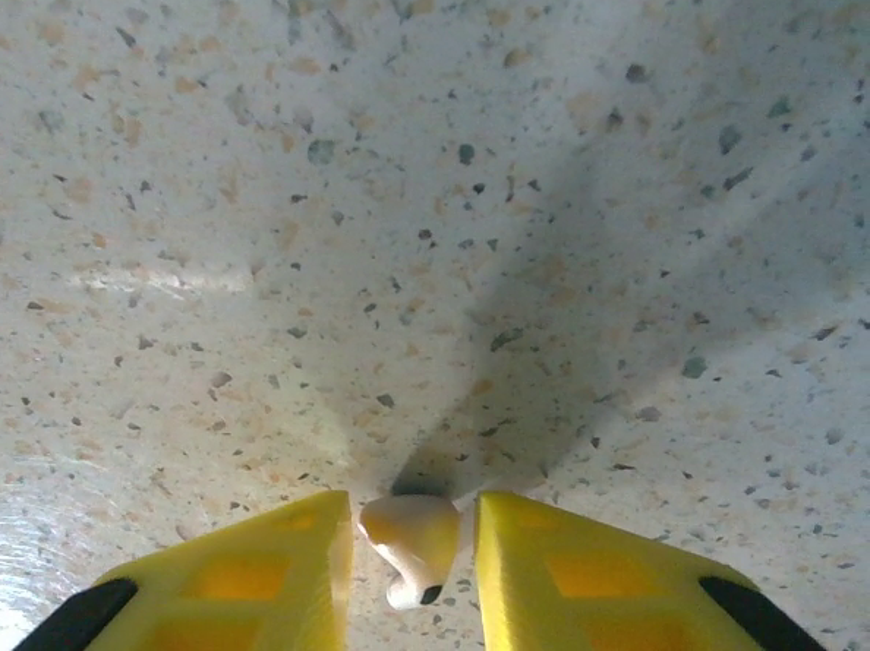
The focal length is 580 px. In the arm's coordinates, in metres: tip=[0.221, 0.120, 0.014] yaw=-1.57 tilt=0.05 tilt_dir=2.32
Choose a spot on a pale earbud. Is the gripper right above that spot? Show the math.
Pale earbud: pixel (412, 530)
Where the gripper would land: (412, 518)
Offset right in the image ≈ 0.001 m
Offset up in the image ≈ 0.001 m
Image right, in the arm's axes = (cos(yaw), sin(yaw)) = (cos(-1.57), sin(-1.57)) = (0.001, -1.000)
Image up, in the arm's axes = (-sin(yaw), cos(yaw)) = (1.000, 0.001)
Move = offset right × image right + offset up × image up = 0.001 × (0.001, -1.000) + 0.001 × (1.000, 0.001) = (0.001, -0.001) m
New position = tip + move = (0.221, 0.120) + (0.001, -0.001) = (0.222, 0.119) m
Distance to move = √(0.001² + (-0.001)²) = 0.001 m
Lined up (within 0.02 m)? 0.001 < 0.02, so yes
